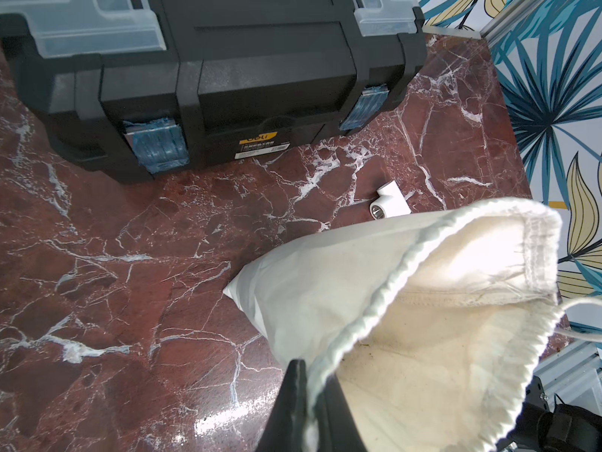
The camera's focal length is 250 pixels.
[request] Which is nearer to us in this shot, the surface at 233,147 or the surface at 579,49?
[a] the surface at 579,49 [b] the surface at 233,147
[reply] b
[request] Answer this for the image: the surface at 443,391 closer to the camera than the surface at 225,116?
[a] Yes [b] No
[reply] a
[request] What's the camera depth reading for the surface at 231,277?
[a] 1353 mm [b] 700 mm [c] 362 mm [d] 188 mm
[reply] c
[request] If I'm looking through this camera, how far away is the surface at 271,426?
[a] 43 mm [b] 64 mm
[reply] b
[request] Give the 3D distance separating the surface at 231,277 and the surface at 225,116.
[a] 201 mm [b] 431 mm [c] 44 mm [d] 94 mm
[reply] a
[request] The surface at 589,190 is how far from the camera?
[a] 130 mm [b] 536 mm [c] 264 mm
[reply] b
